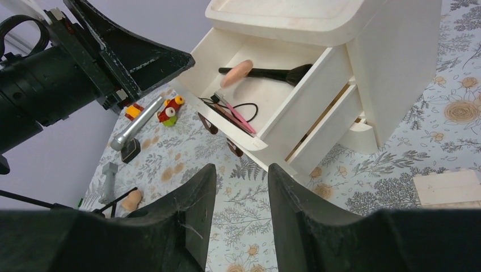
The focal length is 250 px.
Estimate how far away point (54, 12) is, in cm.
19.7
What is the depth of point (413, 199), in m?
0.34
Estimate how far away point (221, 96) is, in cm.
41.2
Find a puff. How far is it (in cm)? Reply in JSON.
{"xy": [237, 72], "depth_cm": 38.2}
